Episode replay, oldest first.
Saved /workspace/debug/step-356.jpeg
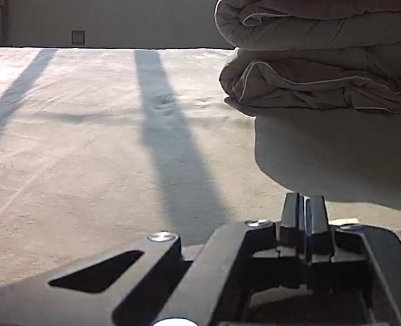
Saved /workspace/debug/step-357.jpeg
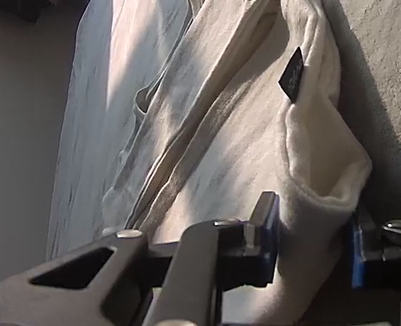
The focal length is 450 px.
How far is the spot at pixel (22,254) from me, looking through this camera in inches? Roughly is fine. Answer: 76 in
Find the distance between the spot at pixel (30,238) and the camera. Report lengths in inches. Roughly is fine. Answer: 79 in
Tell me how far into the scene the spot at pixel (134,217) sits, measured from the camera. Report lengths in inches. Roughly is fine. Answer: 16 in
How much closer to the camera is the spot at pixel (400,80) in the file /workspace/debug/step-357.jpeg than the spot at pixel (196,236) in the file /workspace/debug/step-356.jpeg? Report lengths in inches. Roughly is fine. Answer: 12 in
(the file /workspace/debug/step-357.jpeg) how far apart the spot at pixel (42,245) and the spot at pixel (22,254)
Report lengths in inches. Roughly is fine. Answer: 5 in
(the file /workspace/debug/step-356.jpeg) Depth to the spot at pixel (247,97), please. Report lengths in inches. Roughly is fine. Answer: 34 in
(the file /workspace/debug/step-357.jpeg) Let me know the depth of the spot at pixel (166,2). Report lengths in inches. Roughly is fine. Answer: 21 in
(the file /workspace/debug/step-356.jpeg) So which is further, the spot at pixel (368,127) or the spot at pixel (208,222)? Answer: the spot at pixel (368,127)
